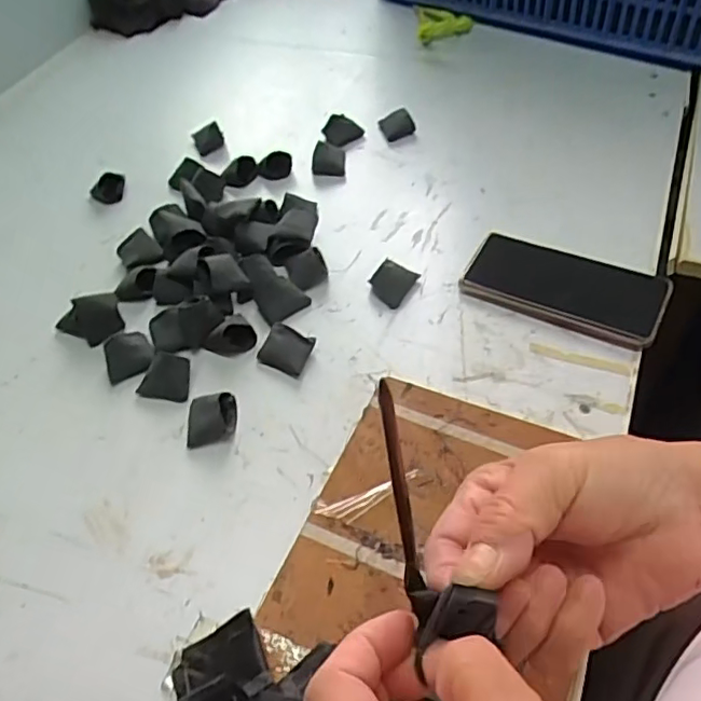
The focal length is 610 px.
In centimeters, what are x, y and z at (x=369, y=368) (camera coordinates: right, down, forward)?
(1.5, 1.5, 49.8)

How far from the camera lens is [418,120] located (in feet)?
2.284

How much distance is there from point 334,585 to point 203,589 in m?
0.089

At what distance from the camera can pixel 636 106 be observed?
27.59 inches

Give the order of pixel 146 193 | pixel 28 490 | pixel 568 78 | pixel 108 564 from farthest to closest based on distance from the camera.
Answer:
1. pixel 568 78
2. pixel 146 193
3. pixel 28 490
4. pixel 108 564

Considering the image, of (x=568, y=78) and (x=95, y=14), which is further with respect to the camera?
(x=95, y=14)

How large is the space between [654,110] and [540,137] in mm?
135

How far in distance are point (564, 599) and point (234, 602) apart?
0.238 m

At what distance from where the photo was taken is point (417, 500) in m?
0.414

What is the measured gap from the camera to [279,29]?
863 millimetres

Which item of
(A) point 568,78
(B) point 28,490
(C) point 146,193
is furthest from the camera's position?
(A) point 568,78

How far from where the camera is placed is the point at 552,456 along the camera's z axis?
217mm

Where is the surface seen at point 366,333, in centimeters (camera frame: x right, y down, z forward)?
(1.3, -1.4, 52.3)

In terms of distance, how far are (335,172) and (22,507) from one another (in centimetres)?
44.2

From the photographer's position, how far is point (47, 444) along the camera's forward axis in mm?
481

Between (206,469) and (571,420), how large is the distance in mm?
273

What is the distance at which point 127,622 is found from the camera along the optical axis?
0.387 m

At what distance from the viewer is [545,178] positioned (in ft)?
2.163

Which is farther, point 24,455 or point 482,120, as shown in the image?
point 482,120

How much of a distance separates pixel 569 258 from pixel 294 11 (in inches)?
23.65

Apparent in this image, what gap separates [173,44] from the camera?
853mm

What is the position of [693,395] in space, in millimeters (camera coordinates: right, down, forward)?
(452, 59, 803)

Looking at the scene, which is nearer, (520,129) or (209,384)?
(209,384)
